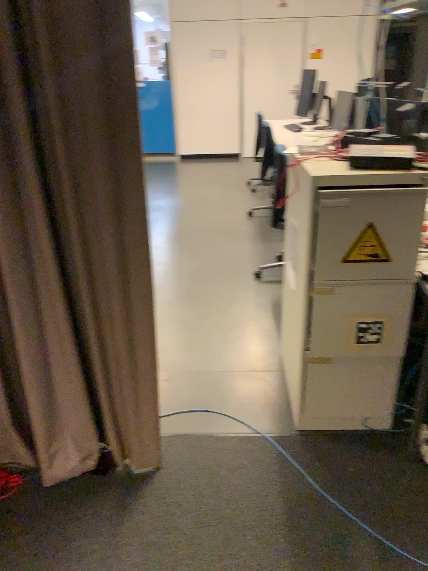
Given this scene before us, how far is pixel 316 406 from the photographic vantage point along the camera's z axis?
203 cm

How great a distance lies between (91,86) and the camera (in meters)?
1.31

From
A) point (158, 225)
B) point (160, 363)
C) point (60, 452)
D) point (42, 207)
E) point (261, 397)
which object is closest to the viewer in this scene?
point (42, 207)

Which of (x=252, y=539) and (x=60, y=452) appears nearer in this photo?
(x=252, y=539)

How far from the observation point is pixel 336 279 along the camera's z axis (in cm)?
173

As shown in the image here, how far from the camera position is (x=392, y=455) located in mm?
1937

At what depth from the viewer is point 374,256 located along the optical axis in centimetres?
169

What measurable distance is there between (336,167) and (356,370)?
825 millimetres

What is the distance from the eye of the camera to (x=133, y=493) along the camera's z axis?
178 cm

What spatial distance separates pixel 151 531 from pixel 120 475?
0.28m

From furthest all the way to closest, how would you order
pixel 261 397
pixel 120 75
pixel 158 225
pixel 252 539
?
pixel 158 225
pixel 261 397
pixel 252 539
pixel 120 75

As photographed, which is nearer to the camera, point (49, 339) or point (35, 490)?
point (49, 339)

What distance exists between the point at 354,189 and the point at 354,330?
545 millimetres

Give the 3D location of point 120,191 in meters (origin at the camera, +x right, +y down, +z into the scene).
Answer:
(-0.28, -0.27, 1.45)

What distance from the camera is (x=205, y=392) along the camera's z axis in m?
2.34

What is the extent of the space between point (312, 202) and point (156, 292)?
75.5 inches

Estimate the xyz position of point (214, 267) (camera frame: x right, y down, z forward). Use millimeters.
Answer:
(7, -93, 3785)

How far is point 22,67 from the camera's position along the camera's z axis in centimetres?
133

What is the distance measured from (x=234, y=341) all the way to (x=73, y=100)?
174cm

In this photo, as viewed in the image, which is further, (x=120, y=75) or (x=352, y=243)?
(x=352, y=243)

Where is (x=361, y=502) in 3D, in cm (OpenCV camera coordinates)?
(54, 81, 172)

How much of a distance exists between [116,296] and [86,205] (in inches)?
12.8

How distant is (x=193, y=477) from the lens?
6.05ft
